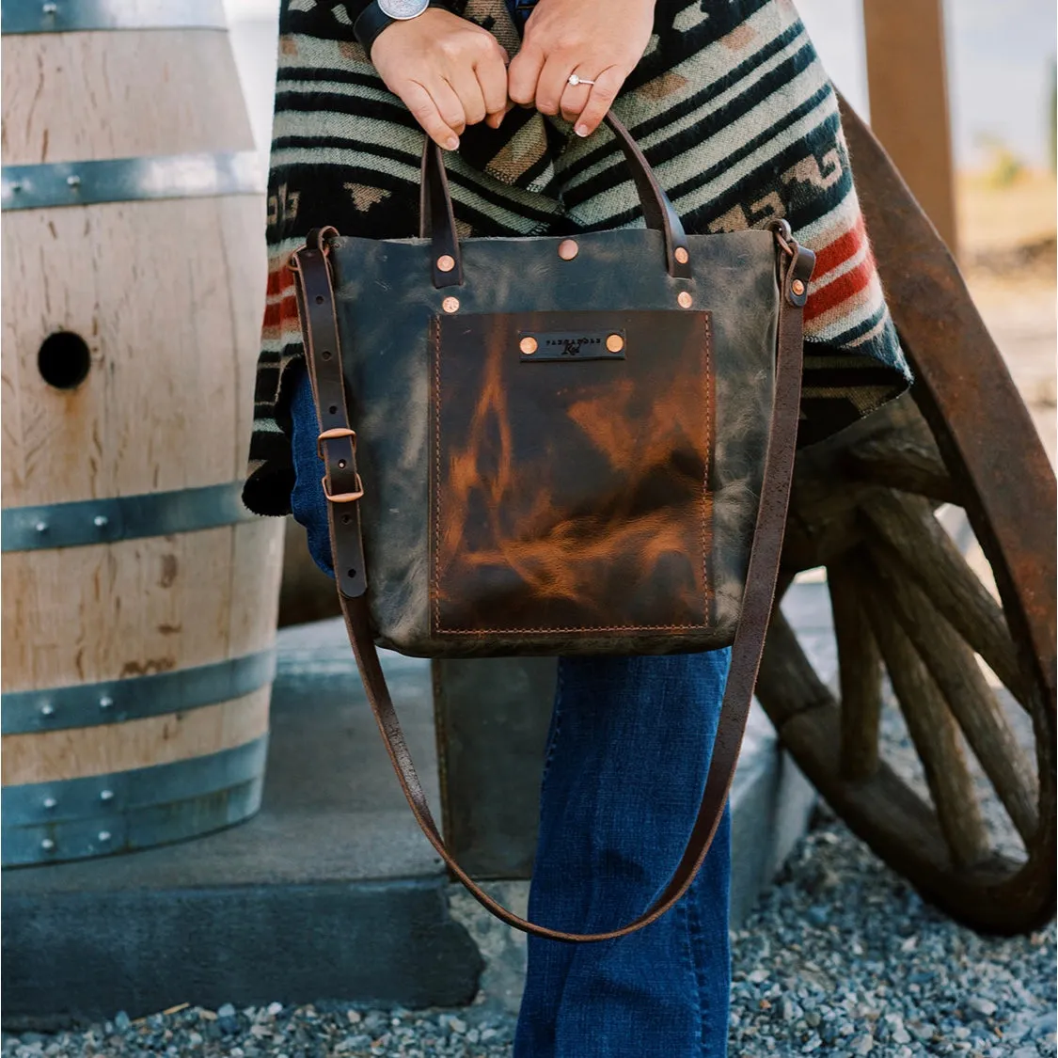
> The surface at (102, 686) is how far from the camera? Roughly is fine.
249 cm or so.
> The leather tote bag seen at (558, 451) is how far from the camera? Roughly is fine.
162 cm or so.
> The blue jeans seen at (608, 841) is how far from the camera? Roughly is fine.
177 cm or so.
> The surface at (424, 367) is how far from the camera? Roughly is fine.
164 cm or so.
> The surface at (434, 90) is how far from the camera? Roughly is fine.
166 cm or so.
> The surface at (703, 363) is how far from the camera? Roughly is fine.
165 cm or so.
